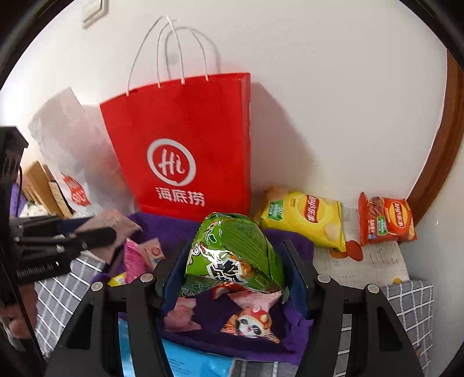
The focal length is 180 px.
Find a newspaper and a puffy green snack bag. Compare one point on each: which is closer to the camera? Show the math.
Newspaper: pixel (382, 266), depth ≈ 25.9 cm
Puffy green snack bag: pixel (229, 249), depth ≈ 8.1 cm
Compare the depths: 8.1 < 25.9
Closer: puffy green snack bag
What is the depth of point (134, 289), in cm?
6.3
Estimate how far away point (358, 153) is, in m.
0.297
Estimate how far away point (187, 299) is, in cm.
20.1
